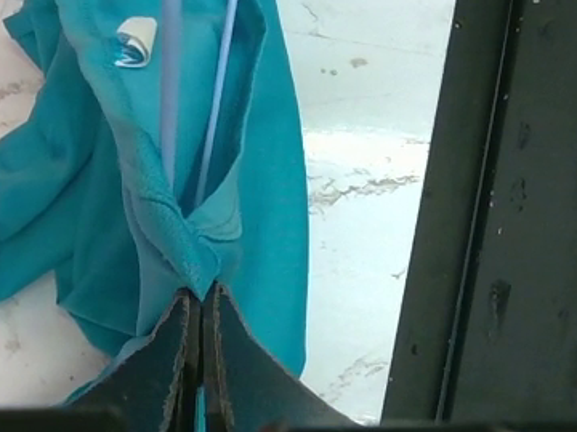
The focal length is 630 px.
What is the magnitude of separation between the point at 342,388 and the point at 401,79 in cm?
17.5

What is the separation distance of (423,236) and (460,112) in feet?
0.239

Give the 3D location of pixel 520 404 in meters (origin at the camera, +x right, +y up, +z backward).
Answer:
(0.120, -0.099, -0.343)

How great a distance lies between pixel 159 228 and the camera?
153 mm

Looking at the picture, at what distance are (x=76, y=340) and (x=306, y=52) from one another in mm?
210

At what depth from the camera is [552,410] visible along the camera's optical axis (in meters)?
0.342

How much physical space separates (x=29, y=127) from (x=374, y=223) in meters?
0.191

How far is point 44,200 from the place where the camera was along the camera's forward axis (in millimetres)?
308

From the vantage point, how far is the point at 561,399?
1.126ft

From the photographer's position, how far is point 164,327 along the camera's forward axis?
113 mm

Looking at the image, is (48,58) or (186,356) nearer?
(186,356)

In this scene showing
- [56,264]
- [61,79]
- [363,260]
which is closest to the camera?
[61,79]

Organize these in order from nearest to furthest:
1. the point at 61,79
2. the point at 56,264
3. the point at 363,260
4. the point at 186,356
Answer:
the point at 186,356
the point at 61,79
the point at 56,264
the point at 363,260

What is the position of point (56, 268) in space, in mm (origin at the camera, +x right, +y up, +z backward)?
(-126, -28, -330)

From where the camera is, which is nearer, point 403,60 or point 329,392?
point 329,392

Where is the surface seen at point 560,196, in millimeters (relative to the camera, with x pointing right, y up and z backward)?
(145, 11, -357)

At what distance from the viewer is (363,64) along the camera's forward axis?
36.4 centimetres

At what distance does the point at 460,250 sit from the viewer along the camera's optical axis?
35.8 centimetres

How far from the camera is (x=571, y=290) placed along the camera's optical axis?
350mm

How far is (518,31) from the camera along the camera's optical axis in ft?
1.214

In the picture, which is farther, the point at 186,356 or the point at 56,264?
the point at 56,264

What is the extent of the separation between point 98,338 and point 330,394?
0.425ft

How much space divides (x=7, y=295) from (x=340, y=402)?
0.625ft
